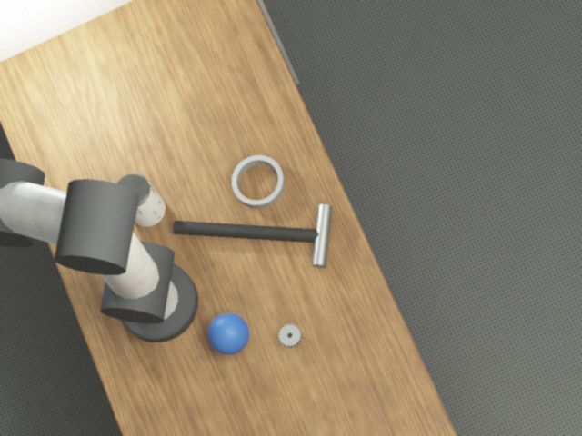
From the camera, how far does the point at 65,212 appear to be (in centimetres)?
255.2

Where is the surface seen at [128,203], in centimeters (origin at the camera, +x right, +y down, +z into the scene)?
(-24.3, -2.1, 255.2)

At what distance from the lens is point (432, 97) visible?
3.815 m

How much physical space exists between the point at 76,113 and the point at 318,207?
505mm

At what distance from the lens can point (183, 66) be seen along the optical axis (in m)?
3.171

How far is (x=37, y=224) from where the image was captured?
262.9cm

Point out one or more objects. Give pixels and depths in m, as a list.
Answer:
- gear (293,339): 2.970 m

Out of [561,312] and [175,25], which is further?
[561,312]

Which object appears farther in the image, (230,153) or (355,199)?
(355,199)

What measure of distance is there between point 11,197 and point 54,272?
3.806ft

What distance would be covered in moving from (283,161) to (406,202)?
72.5cm

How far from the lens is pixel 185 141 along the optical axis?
3.127m

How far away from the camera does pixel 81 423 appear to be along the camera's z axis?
3733 millimetres

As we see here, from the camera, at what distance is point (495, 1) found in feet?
12.651

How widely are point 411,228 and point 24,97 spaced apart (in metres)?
0.963

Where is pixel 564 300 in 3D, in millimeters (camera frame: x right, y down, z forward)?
(582, 175, 3634)

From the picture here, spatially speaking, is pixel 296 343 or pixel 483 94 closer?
pixel 296 343

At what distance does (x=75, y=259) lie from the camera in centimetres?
253.3
